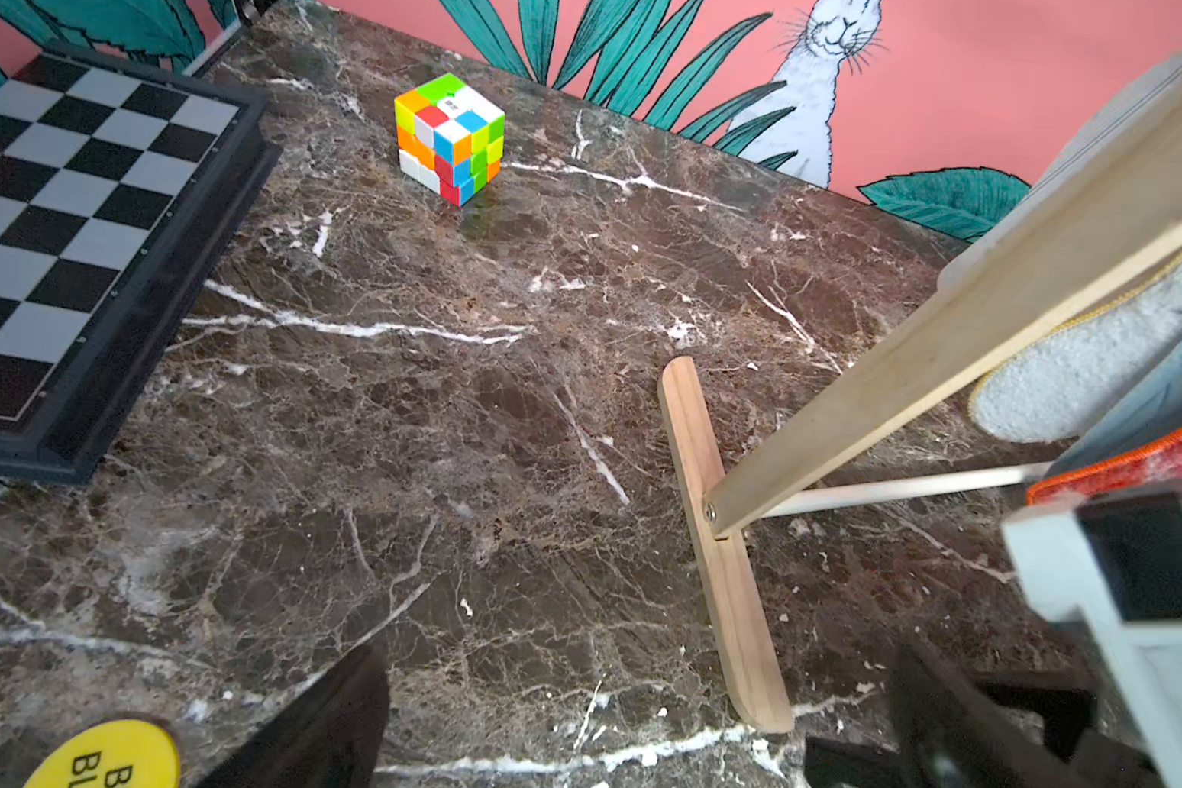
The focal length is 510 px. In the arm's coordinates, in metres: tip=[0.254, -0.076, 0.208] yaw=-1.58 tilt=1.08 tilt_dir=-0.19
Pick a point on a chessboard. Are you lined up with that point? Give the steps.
Chessboard: pixel (46, 196)
Where the gripper would land, going straight down: (504, 713)
Gap right in the image: about -0.273 m
Gap up in the image: about 0.217 m
Image right, in the arm's axes = (cos(yaw), sin(yaw)) = (cos(-1.58), sin(-1.58)) = (-0.009, -1.000)
Image up, in the arm's axes = (-sin(yaw), cos(yaw)) = (1.000, -0.009)
Move = gap right * image right + gap up * image up = -0.273 * (-0.009, -1.000) + 0.217 * (1.000, -0.009) = (0.219, 0.271) m
Target = tip + move = (0.254, -0.076) + (0.219, 0.271) = (0.473, 0.195) m
Distance to move = sqrt(0.219^2 + 0.271^2) = 0.348 m
Lined up (within 0.02 m)? 0.348 >= 0.02, so no
